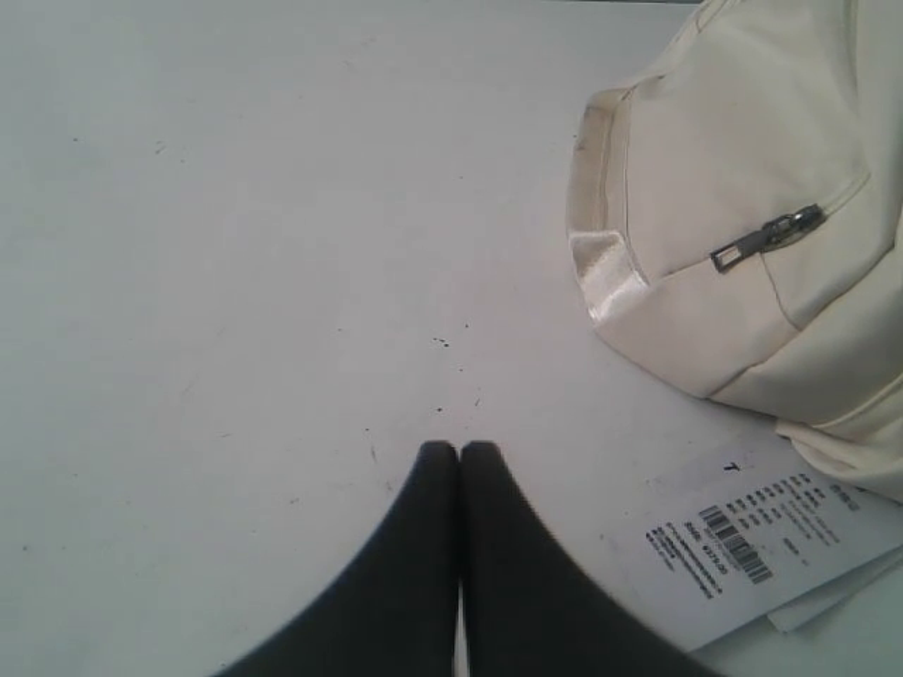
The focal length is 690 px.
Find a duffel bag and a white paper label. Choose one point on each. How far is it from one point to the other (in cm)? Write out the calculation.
Duffel bag: pixel (762, 185), depth ≈ 19.6 cm
White paper label: pixel (769, 533), depth ≈ 18.2 cm
Offset across the image ≈ 9.3 cm
Depth offset = 19.6 - 18.2 = 1.4 cm
Distance = √(offset across the image² + depth offset²) = √(9.3² + 1.4²) = 9.4 cm
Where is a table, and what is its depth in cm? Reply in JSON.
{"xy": [213, 282], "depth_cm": 25.1}
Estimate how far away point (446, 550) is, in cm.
8.3
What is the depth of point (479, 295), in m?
0.252
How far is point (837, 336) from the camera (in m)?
0.162
